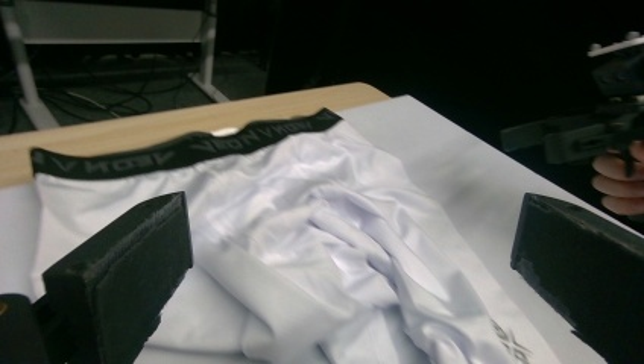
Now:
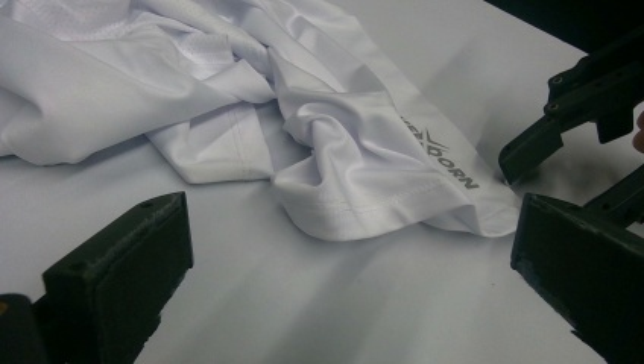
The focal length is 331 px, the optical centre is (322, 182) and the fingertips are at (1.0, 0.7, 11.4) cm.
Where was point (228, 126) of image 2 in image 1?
[364, 326]
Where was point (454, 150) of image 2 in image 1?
[537, 356]
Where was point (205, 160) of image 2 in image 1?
[352, 358]
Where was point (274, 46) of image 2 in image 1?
[397, 259]
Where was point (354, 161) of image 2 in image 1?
out of view
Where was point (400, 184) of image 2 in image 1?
out of view
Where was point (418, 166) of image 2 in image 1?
out of view
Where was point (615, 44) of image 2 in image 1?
out of view
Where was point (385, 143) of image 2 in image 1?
[488, 361]
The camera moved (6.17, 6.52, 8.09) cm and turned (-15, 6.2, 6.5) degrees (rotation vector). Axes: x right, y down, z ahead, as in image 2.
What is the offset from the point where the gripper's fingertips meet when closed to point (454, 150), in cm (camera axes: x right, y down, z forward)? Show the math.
Same point in image 1: (537, 356)
Lens distortion: small
With the camera's turn undone = (537, 356) rotated by (15, -6.2, -6.5) degrees = (485, 231)
Shift in y = 231 − 150 = 81 px
Pixels from centre = 231 − 182 = 49 px
Depth = (focal length × move down − pixels from centre × move ahead) ÷ shift = (331 × 6.52 − 49 × 8.09) ÷ 81 = (2158.12 − 396.41) ÷ 81 = 1761.71 ÷ 81 = 21.7 cm
Right of the camera = (x − centre x) × depth ÷ focal length = (454 − 322) × 21.7 ÷ 331 = 8.7 cm
Down from the camera = (y − centre y) × depth ÷ focal length = (150 − 182) × 21.7 ÷ 331 = -2.1 cm
From the fingertips = (right, down, depth) − fingertips = (8.7, -2.1, 21.7) − (1.0, 0.7, 11.4) = (7.7, -2.8, 10.3) cm
Would closing now pinch that exact spot? no
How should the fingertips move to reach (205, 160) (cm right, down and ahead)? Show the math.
Same point in image 1: (352, 358)
Lens distortion: small
With the camera's turn undone = (352, 358) rotated by (15, -6.2, -6.5) degrees = (328, 256)
Shift in x = 328 − 205 = 123 px
Pixels from centre = 328 − 322 = 6 px
Depth = (focal length × move right − pixels from centre × move ahead) ÷ shift = (331 × 6.17 − 6 × 8.09) ÷ 123 = (2042.27 − 48.54) ÷ 123 = 1993.73 ÷ 123 = 16.2 cm
Right of the camera = (x − centre x) × depth ÷ focal length = (205 − 322) × 16.2 ÷ 331 = -5.7 cm
Down from the camera = (y − centre y) × depth ÷ focal length = (160 − 182) × 16.2 ÷ 331 = -1.1 cm
From the fingertips = (right, down, depth) − fingertips = (-5.7, -1.1, 16.2) − (1.0, 0.7, 11.4) = (-6.7, -1.8, 4.8) cm
Would closing now pinch that exact spot? no
